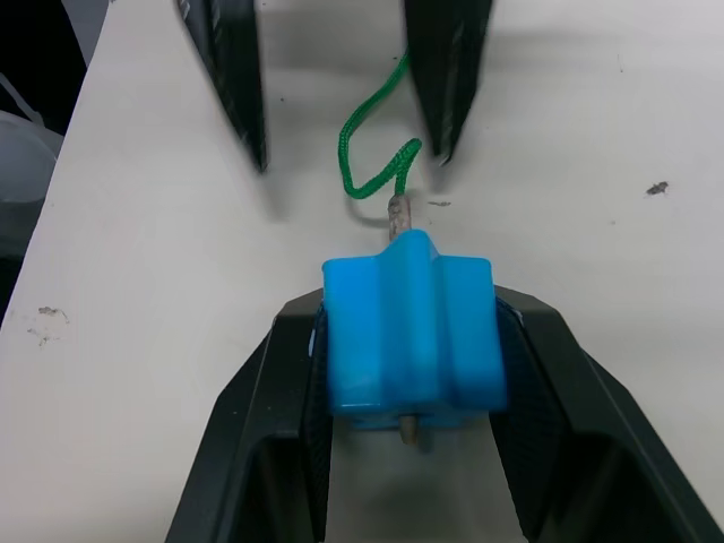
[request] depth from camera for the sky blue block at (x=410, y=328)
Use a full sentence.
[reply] The estimated depth of the sky blue block at (x=410, y=328) from the camera is 7.0 cm.
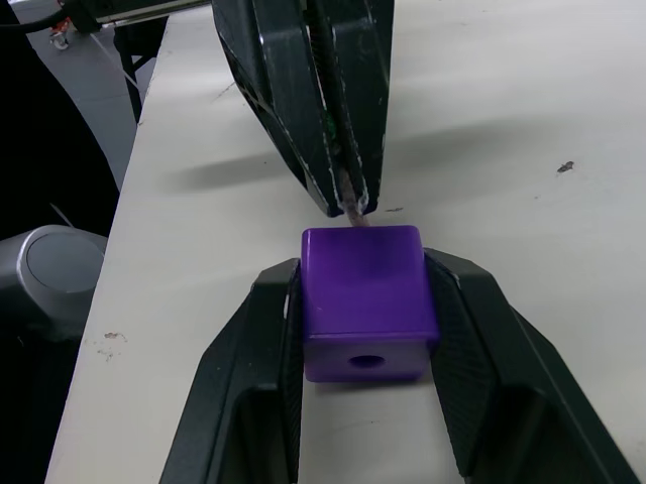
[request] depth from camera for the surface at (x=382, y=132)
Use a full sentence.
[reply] The estimated depth of the surface at (x=382, y=132) from the camera is 7.2 cm.
